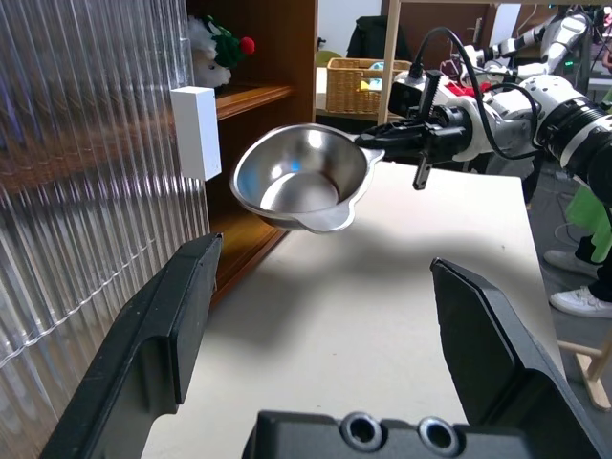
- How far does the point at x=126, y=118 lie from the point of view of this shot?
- about 19.5cm
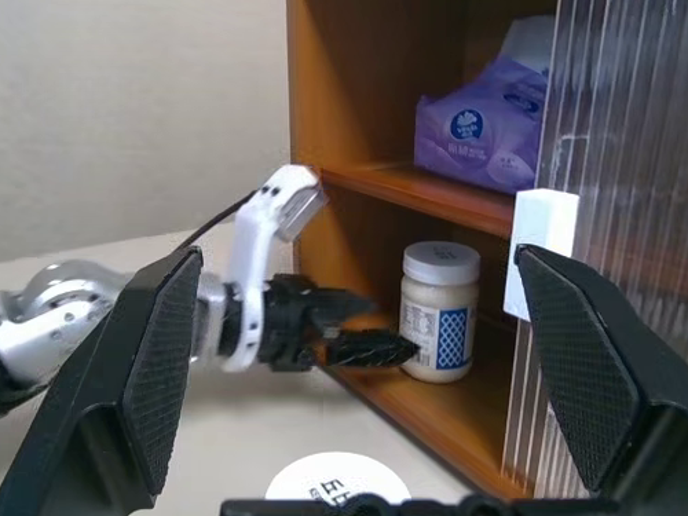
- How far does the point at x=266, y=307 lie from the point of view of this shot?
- about 33.4cm
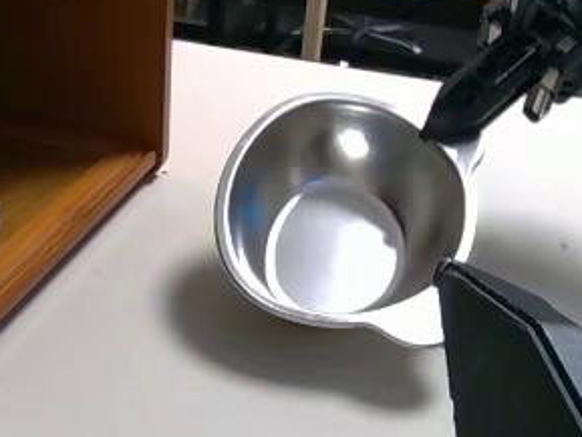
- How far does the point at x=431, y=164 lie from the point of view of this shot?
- about 40.9cm
